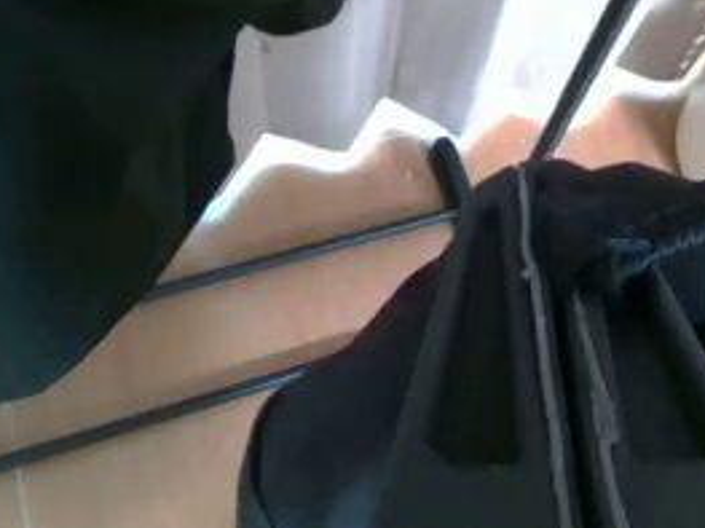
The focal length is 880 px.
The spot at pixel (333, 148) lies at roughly 1.34 m from the camera.
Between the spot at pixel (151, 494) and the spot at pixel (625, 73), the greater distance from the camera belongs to the spot at pixel (625, 73).
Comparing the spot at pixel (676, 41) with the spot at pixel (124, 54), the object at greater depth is the spot at pixel (676, 41).
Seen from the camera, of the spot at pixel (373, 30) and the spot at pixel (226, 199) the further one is the spot at pixel (226, 199).
